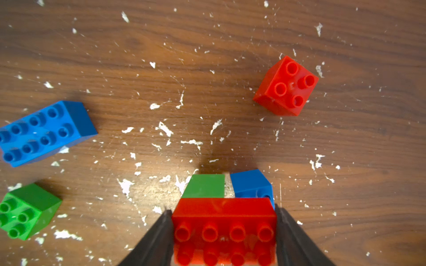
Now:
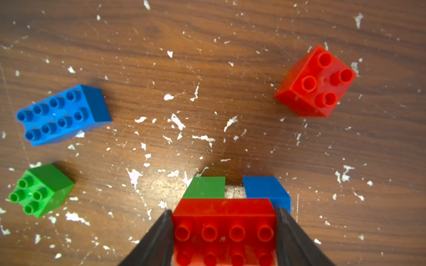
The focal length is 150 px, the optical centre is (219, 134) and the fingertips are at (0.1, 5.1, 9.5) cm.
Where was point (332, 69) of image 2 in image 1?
[298, 76]
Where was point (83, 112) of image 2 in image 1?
[68, 128]
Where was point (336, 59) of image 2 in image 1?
[301, 67]
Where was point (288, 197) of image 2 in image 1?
[271, 187]
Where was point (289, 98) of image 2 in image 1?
[266, 101]
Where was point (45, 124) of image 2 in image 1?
[26, 144]
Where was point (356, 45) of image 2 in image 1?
[319, 50]
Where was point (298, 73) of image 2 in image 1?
[271, 80]
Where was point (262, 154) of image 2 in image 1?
[246, 151]
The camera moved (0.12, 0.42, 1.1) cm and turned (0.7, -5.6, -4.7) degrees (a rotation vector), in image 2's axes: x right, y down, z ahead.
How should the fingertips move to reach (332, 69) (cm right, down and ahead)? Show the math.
Match in image 1: (298, 76)
Lens distortion: small
With the camera's turn undone = (298, 76) rotated by (-0.7, 5.6, 4.7) degrees = (322, 82)
Parallax in y = 82 - 69 = 13 px
Pixels from centre = 82 - 134 = -52 px
Depth = (focal length * move down - pixels from centre * move ahead) / parallax = (150 * 0.42 - (-52) * 1.1) / 13 = (63 - (-57.2)) / 13 = 120.2 / 13 = 9.2 cm
Right of the camera ≈ 7.0 cm
Down from the camera ≈ -3.7 cm
Offset = (right, down, depth) - fingertips = (7.0, -3.7, 9.2) - (0.1, 5.1, 9.5) = (6.9, -8.8, -0.3) cm
Would the fingertips close on that exact spot? no
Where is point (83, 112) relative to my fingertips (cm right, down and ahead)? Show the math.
Match in image 1: (68, 128)
Lens distortion: small
With the camera's turn undone = (68, 128) rotated by (-0.7, 5.6, 4.7) degrees = (96, 120)
Parallax in x = 96 - 83 = 13 px
Pixels from centre = 96 - 219 = -123 px
Depth = (focal length * move right - pixels from centre * move ahead) / parallax = (150 * 0.12 - (-123) * 1.1) / 13 = (18 - (-135.3)) / 13 = 153.3 / 13 = 11.8 cm
Right of the camera ≈ -10.8 cm
Down from the camera ≈ -1.6 cm
Offset = (right, down, depth) - fingertips = (-10.8, -1.6, 11.8) - (0.1, 5.1, 9.5) = (-10.9, -6.7, 2.3) cm
Would the fingertips close on that exact spot? no
